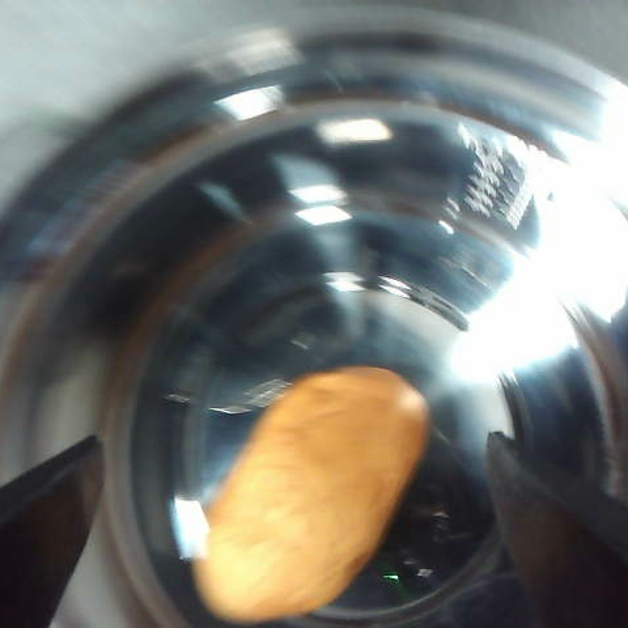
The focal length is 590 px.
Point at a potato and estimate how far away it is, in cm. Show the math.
Position in the image: (302, 509)
Endpoints: (240, 455), (381, 538)
Size in the image = sqrt((381 - 240)^2 + (538 - 455)^2) = 164 px
Real size ≈ 4.8 cm
Depth = focal length * real size / size in the image = 590 * 4.8 / 164 = 17.3 cm
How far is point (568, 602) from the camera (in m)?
0.096
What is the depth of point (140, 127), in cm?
19.0
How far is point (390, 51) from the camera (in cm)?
16.5
